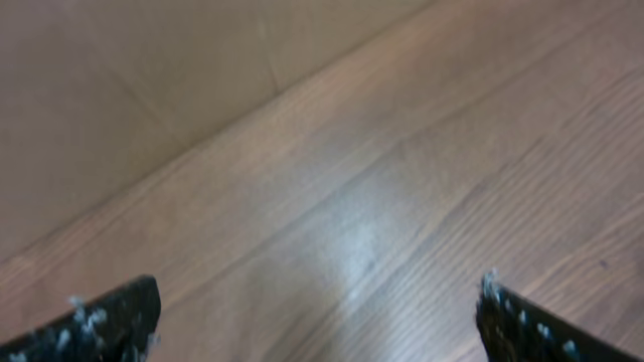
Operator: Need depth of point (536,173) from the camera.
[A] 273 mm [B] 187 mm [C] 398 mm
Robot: [C]
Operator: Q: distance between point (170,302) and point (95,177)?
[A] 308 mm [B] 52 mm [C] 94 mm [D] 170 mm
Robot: [D]
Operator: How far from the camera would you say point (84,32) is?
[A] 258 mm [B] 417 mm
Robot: [A]
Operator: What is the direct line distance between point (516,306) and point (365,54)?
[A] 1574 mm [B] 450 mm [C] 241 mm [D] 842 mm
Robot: [B]
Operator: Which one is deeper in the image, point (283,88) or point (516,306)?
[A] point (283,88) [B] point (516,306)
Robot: [A]
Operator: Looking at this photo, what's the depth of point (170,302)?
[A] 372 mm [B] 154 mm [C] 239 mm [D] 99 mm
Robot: [A]
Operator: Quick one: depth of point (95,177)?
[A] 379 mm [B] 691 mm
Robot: [A]
